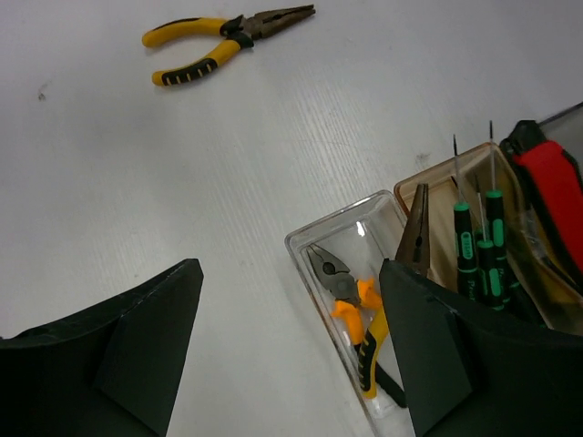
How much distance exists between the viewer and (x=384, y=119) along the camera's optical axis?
1.042ft

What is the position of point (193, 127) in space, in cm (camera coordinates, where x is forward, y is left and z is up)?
(32.2, 8.5, 8.0)

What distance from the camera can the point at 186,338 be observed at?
0.130m

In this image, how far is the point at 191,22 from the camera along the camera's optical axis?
12.75 inches

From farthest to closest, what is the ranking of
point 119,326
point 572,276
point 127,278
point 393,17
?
point 393,17
point 127,278
point 572,276
point 119,326

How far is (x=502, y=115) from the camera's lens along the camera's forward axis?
31.5 centimetres

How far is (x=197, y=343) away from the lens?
0.952 feet

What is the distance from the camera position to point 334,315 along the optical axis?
282mm

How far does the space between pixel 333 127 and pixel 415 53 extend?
106 millimetres

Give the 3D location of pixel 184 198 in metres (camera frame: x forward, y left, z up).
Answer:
(0.311, 0.090, 0.016)

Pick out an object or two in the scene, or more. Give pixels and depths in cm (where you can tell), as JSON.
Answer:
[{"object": "clear bin", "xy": [301, 238]}, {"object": "amber bin", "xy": [437, 174], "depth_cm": 24.4}, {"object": "red-handled cutter", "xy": [551, 191], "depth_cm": 24.2}]

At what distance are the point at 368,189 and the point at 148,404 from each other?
248 mm

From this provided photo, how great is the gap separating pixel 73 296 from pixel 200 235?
0.119 meters

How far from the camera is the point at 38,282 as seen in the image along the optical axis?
0.992ft

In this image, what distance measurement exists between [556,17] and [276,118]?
0.909ft

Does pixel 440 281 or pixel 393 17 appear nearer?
pixel 440 281

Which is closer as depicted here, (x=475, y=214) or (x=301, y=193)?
(x=475, y=214)

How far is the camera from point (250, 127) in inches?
12.60
